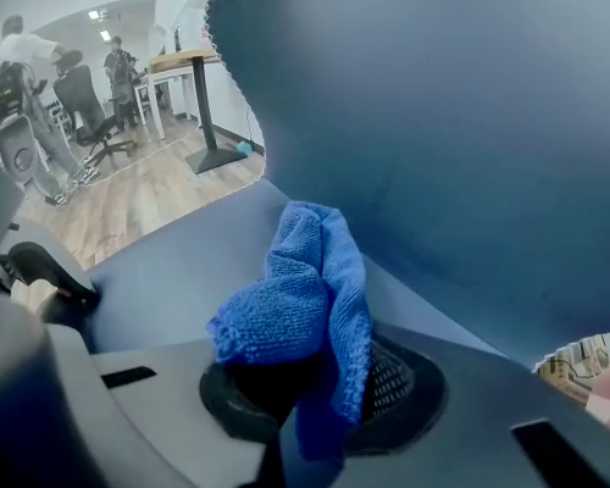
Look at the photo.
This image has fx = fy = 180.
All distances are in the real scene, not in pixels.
### Judging from the image, how far is the spot at pixel (482,278) from the spot at pixel (452,325)?
2.0 inches

### Could you check which is nearer to the camera, the spot at pixel (198,171) or the spot at pixel (452,325)?
The spot at pixel (452,325)

### Compared to the spot at pixel (482,278), how much farther from the lens is the spot at pixel (238,99)?
39.2 inches

### Which is at a greater distance from the camera, the spot at pixel (387,198) or the spot at pixel (226,277)?
The spot at pixel (226,277)

